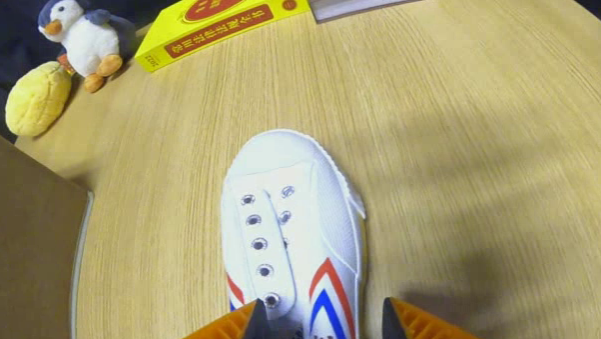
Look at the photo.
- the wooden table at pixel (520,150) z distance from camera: 195 millimetres
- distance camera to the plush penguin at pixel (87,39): 432 millimetres
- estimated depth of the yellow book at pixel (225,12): 383 millimetres
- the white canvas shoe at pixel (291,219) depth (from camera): 174 millimetres
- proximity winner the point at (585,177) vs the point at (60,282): The point at (585,177)
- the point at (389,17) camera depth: 328 millimetres
